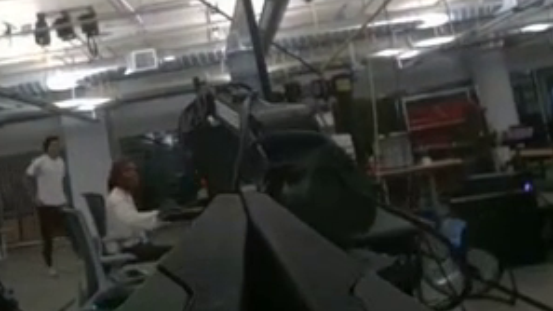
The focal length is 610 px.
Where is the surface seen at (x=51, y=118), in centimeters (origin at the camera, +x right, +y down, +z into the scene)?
(-172.9, -28.2, 443.7)

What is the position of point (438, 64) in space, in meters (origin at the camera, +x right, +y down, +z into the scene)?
(1.237, -0.721, 4.909)

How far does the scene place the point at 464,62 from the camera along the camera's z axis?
4.927 metres

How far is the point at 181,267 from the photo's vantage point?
7.5 cm

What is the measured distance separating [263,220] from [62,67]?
4804mm

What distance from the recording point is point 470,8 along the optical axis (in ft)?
16.352

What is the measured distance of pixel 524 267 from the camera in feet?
14.012

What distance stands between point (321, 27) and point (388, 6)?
0.563 metres

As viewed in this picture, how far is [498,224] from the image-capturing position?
4.130m

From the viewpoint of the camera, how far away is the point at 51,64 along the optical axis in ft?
14.820

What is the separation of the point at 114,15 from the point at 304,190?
4445mm

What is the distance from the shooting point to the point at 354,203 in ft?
1.744

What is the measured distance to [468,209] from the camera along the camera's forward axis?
407.3cm

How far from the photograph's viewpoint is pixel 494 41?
4970 mm

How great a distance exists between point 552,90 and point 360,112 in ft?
4.825

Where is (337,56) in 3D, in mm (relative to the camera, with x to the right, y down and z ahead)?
(466, -783, 4848)

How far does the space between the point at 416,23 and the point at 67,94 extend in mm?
2811
